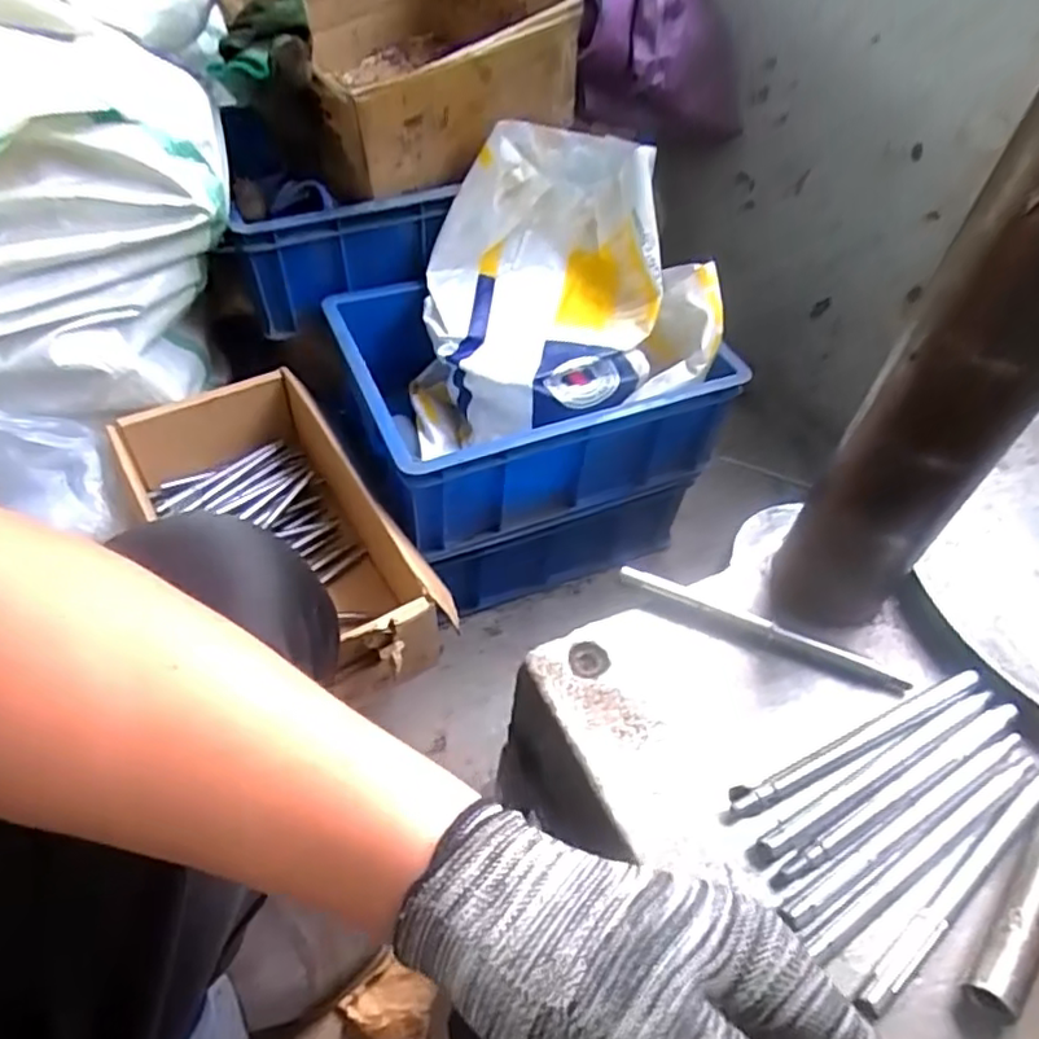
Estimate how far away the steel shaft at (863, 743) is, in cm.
38.7
